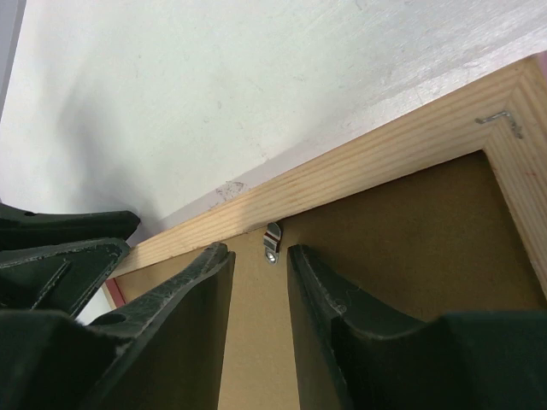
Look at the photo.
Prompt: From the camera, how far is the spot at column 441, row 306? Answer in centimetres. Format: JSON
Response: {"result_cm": 12.0}

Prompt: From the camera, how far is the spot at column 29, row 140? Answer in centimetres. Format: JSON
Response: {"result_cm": 40.3}

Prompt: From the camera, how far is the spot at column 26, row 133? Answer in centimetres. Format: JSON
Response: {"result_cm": 40.2}

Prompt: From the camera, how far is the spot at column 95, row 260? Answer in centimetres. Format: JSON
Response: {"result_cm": 23.5}

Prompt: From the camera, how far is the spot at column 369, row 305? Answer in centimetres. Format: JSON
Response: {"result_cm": 8.3}

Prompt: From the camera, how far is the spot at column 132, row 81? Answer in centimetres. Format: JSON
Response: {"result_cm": 21.9}

